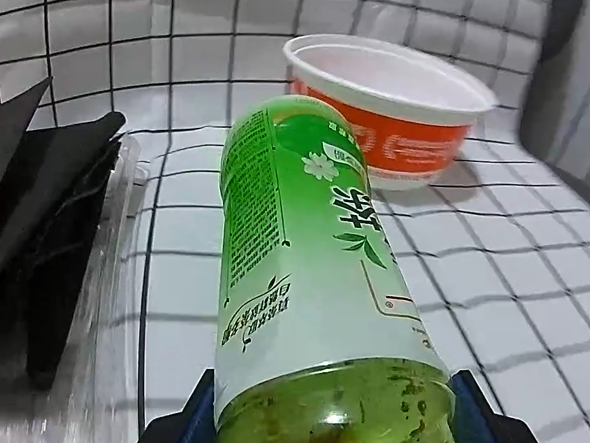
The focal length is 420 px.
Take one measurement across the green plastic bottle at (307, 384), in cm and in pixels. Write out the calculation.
Real size: about 5.6 cm
Opposite edges: (216, 394), (444, 370)
Apparent size = sqrt((444 - 216)^2 + (394 - 370)^2) = 229 px
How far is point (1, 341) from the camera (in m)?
0.094
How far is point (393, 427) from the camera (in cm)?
8.9
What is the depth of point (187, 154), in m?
0.263
